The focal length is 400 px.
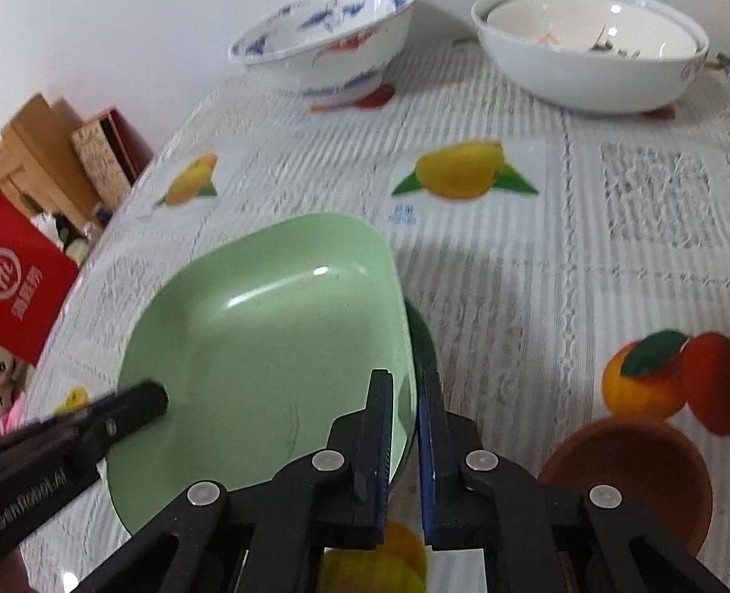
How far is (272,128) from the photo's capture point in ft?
1.13

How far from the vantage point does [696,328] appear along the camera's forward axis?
0.15m

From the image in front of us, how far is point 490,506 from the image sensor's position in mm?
66

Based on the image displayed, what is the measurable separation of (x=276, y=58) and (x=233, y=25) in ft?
0.82

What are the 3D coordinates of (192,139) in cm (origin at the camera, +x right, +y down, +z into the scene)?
(-19.4, -16.9, 38.9)

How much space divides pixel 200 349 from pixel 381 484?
14.8 cm

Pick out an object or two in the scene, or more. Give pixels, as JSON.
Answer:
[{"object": "dark green plate", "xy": [425, 351]}, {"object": "blue-and-white bowl", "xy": [325, 34]}]

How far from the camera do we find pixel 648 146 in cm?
20.7

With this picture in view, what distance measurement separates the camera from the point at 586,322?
6.64 inches

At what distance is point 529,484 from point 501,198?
187 mm

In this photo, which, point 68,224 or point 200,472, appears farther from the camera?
point 68,224

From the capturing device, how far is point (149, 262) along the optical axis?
0.960 feet

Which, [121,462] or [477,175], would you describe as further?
[477,175]

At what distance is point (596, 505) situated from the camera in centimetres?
5.9

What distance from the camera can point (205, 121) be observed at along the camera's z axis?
0.41 metres

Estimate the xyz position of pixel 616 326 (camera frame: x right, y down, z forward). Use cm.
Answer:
(11.8, 1.5, 16.3)

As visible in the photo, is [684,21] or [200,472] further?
[684,21]

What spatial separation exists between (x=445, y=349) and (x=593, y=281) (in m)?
0.08
